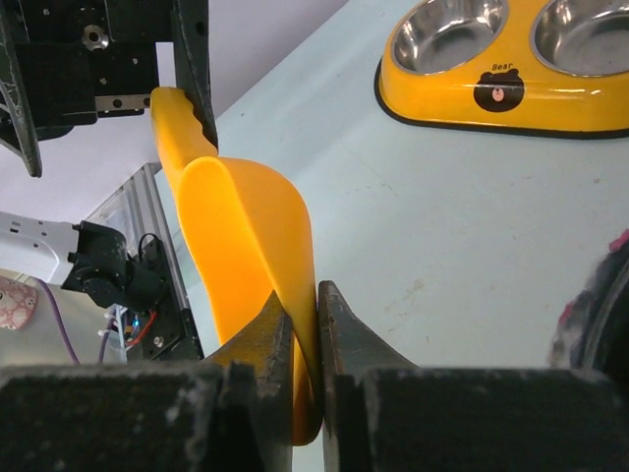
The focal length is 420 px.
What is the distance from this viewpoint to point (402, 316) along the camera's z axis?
1.389 feet

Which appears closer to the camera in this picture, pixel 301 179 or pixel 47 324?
pixel 301 179

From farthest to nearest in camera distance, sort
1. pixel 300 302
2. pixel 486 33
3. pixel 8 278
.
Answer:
pixel 8 278, pixel 486 33, pixel 300 302

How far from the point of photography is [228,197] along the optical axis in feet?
0.513

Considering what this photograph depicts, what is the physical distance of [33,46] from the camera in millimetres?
243

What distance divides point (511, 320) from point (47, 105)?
0.388 meters

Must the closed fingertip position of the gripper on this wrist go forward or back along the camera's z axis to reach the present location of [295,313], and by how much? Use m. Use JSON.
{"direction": "back", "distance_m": 0.034}

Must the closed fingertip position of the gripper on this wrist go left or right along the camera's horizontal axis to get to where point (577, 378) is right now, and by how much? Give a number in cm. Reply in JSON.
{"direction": "right", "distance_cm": 2.4}

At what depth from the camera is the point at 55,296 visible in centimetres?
77.9

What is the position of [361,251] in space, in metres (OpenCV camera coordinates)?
(0.052, 0.017, 0.482)

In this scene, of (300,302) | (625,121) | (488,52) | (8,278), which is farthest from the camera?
(8,278)

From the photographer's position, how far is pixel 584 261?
1.190 ft

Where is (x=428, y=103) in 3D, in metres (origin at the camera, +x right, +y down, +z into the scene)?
(0.133, -0.155, 0.498)

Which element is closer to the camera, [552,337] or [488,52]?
[552,337]

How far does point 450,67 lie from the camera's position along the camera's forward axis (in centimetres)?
52.3

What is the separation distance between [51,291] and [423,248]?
0.714 m

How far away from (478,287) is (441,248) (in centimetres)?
5.6

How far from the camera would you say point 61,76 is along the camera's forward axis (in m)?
0.255

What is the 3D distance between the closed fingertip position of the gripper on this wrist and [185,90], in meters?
0.171

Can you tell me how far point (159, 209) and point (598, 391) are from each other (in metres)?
0.753

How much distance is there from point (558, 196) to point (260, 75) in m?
0.572

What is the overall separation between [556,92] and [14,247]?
58.6cm

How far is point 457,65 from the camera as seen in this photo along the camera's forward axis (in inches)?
18.57

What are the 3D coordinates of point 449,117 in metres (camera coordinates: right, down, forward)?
(0.156, -0.137, 0.491)

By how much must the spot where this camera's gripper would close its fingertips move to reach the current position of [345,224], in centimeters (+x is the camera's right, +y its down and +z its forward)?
(3.9, -3.2, 36.2)

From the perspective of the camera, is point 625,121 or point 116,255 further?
point 116,255

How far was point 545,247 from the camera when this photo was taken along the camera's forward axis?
383mm
